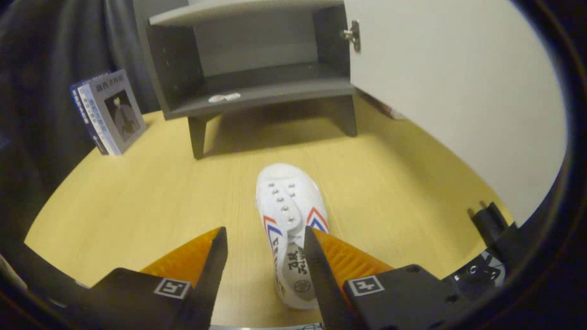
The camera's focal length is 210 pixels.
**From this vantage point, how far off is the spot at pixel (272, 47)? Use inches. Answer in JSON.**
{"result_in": 19.2}

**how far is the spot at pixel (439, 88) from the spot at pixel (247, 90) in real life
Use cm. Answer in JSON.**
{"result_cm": 31.7}

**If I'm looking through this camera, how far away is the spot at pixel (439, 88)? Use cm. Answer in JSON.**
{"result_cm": 15.7}

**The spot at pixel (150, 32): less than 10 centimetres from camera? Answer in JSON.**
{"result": false}

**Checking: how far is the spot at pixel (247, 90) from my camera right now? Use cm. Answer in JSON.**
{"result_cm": 35.8}

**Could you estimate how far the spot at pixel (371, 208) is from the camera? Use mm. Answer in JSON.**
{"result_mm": 289}

